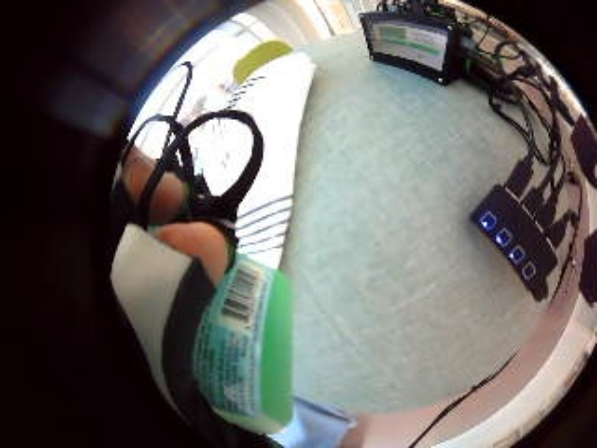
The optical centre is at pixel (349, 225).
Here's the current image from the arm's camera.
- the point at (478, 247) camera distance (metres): 0.101
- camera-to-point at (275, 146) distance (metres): 0.146
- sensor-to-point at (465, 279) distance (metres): 0.103
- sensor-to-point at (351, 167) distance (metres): 0.137
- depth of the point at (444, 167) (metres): 0.111
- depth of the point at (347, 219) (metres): 0.136
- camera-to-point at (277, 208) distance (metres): 0.149
